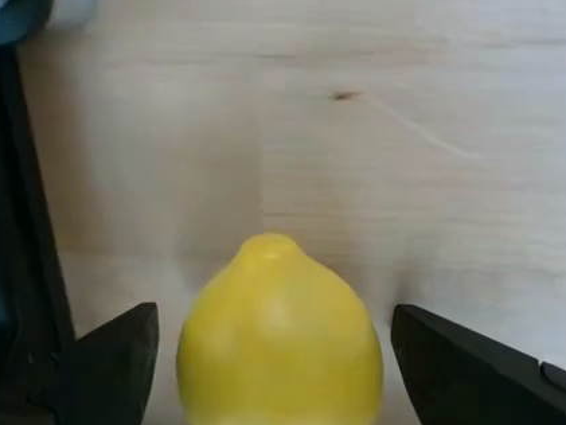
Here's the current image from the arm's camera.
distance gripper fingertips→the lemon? 2.3cm
